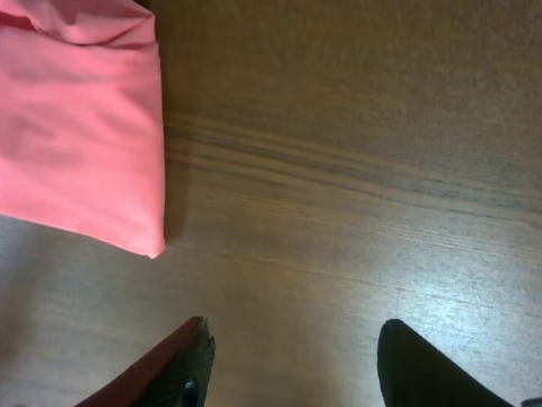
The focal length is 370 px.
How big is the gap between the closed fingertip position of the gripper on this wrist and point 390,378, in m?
0.03

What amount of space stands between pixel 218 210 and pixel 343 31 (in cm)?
15.5

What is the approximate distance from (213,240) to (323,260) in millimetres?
88

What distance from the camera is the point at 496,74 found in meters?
0.23

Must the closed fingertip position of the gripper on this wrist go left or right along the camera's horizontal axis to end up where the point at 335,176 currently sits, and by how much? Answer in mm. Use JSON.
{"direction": "right", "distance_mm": 42}

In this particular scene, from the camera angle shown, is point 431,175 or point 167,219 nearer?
point 431,175

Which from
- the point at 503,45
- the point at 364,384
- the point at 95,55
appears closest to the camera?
the point at 503,45

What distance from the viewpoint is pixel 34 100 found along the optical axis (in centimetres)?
25.5

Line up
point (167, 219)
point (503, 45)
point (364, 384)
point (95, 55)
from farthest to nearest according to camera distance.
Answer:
point (364, 384) > point (167, 219) > point (95, 55) > point (503, 45)

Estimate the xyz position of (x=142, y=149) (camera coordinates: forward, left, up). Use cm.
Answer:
(25.7, 8.7, 3.7)

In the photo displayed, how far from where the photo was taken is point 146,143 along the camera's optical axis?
0.837 feet

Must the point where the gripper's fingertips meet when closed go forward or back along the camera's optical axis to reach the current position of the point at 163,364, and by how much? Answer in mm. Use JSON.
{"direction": "back", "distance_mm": 27}

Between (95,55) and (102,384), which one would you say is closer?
(95,55)

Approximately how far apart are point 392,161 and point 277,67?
0.335 ft

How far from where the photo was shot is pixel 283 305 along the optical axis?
1.009 ft

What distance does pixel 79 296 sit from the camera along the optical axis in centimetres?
33.5

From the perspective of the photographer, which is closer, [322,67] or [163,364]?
[163,364]

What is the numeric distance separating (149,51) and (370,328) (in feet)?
0.88

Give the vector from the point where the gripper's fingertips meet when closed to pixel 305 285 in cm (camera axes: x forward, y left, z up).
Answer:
(20.4, -2.3, -3.2)

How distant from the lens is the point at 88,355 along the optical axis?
35.8 centimetres

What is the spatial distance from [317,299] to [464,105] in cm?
18.2

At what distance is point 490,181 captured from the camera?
24.8 cm

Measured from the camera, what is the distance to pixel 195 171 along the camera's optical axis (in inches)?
10.94

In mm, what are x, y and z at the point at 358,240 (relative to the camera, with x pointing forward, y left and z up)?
(278, -67, -28)

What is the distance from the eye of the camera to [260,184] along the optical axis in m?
0.27

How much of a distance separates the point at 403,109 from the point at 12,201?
29.7 cm

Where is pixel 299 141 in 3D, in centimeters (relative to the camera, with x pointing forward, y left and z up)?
(25.9, -2.1, 4.4)
